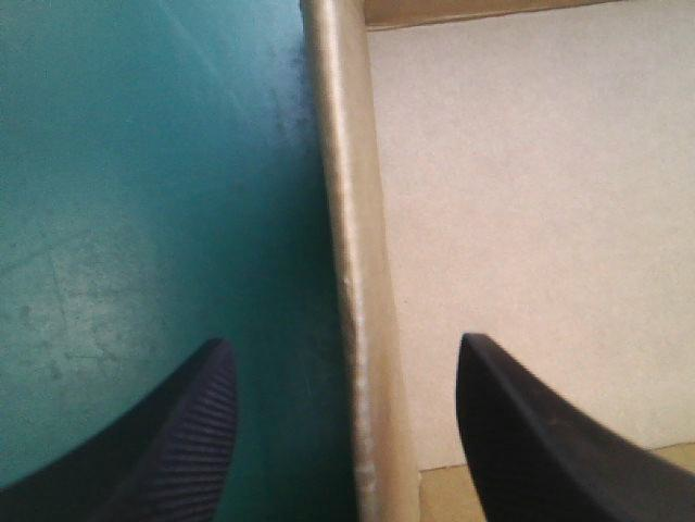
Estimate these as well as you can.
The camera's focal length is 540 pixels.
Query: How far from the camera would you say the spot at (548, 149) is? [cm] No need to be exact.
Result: Around 21 cm.
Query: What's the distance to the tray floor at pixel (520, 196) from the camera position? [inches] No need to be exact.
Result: Around 8 in.
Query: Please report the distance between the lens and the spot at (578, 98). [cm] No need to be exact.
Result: Around 21 cm.
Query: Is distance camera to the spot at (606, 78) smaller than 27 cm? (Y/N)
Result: Y.
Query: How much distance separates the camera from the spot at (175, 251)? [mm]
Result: Around 207 mm.
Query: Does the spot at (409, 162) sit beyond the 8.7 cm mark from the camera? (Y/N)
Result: Y.
